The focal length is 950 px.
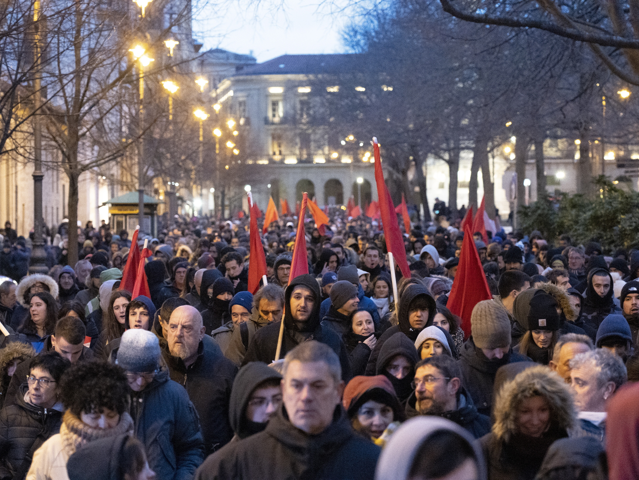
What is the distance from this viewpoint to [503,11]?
17.0 meters

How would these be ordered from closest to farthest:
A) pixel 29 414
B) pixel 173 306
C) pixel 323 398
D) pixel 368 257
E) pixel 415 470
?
pixel 415 470 → pixel 323 398 → pixel 29 414 → pixel 173 306 → pixel 368 257

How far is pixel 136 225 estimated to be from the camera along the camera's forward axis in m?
29.3

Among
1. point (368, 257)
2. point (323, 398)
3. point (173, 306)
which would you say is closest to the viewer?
point (323, 398)

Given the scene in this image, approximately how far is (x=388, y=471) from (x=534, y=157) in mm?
42263

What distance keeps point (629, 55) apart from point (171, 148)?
2493cm

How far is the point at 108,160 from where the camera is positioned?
786 inches

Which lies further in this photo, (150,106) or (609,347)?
(150,106)

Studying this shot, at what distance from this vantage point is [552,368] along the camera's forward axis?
5.42 m

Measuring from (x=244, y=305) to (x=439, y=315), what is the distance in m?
1.74

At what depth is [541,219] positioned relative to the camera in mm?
28248

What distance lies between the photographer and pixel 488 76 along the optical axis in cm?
2629

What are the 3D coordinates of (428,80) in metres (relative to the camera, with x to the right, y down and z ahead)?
(3.54, -5.20, 31.01)

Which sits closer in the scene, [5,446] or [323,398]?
[323,398]

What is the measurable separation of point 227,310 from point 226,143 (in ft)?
182

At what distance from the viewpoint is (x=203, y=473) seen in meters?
3.58

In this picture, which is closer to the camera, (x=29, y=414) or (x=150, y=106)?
(x=29, y=414)

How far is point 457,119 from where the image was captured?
110 ft

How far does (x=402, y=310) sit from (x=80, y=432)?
132 inches

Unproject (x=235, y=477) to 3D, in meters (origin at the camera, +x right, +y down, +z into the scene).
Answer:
(-0.31, 0.88, 3.53)

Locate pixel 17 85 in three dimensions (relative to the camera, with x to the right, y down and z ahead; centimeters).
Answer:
(-417, -213, 1319)

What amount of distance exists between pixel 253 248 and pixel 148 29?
10816mm

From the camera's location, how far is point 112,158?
1983cm
